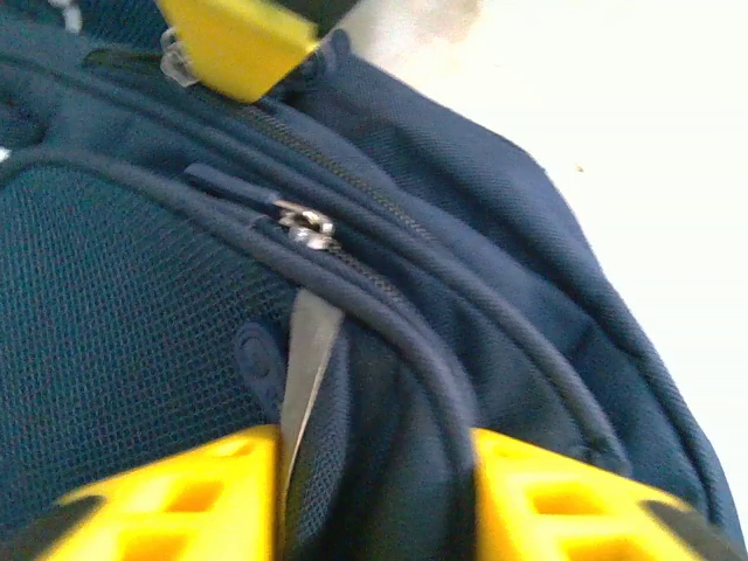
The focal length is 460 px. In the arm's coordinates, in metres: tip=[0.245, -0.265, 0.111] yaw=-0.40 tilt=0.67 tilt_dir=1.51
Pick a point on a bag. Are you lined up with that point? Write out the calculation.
Bag: pixel (154, 275)
Spot straight below the gripper: (370, 452)
Offset right in the image ≈ -0.043 m
Offset up in the image ≈ 0.035 m
Image right, in the arm's axes = (cos(yaw), sin(yaw)) = (cos(-0.40), sin(-0.40)) = (0.921, -0.389)
Image up, in the arm's axes = (-sin(yaw), cos(yaw)) = (0.389, 0.921)
Move = offset right × image right + offset up × image up = -0.043 × (0.921, -0.389) + 0.035 × (0.389, 0.921) = (-0.026, 0.049) m
Goal = tip + move = (0.245, -0.265) + (-0.026, 0.049) = (0.219, -0.216) m
Distance to move = √((-0.026)² + 0.049²) = 0.055 m
Lined up (within 0.02 m)? 0.055 ≥ 0.02, so no
